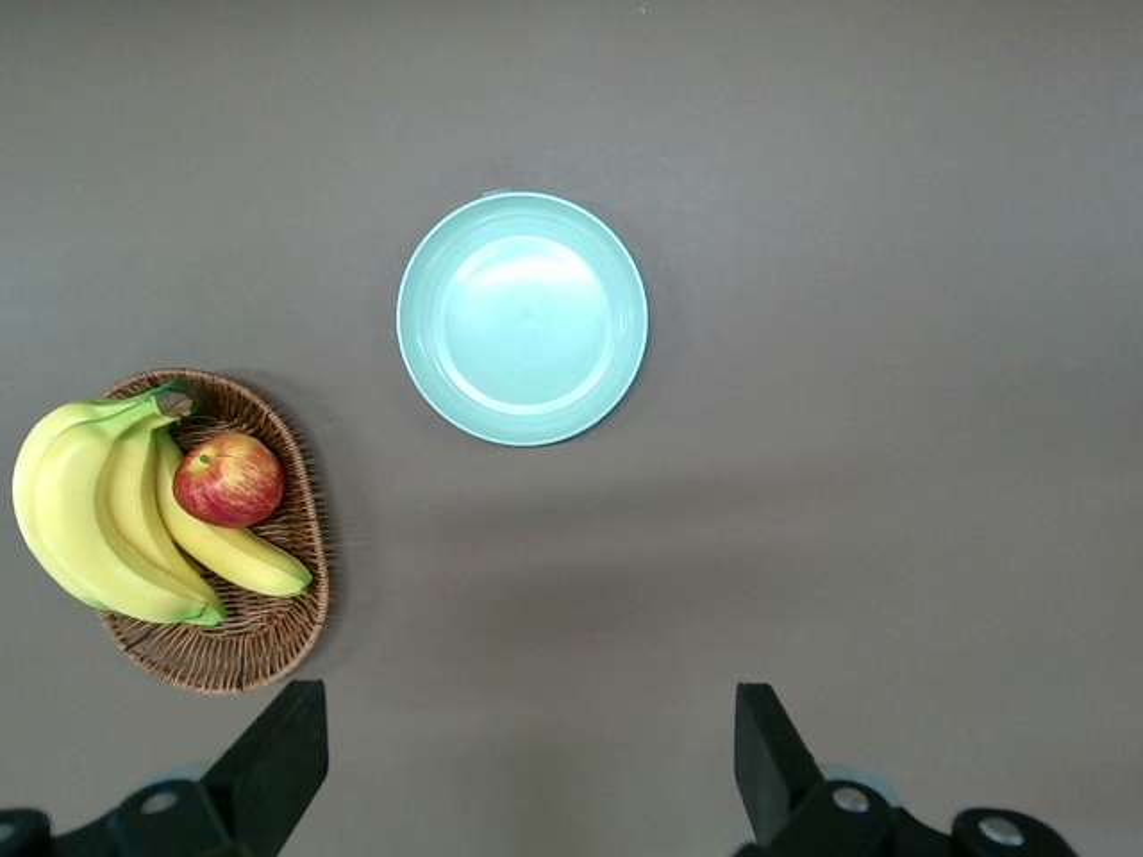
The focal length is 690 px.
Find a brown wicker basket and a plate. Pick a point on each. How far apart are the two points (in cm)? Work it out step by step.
Brown wicker basket: pixel (268, 634), depth ≈ 60.1 cm
Plate: pixel (522, 302), depth ≈ 56.1 cm
Gap in the image plane ≈ 36.0 cm
Depth gap = 60.1 - 56.1 = 4.0 cm
Straight-line distance = √(gap in the image plane² + depth gap²) = √(36.0² + 4.0²) = 36.2 cm
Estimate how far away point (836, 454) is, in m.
0.576
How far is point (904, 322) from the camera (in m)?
0.559
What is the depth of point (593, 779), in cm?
62.5
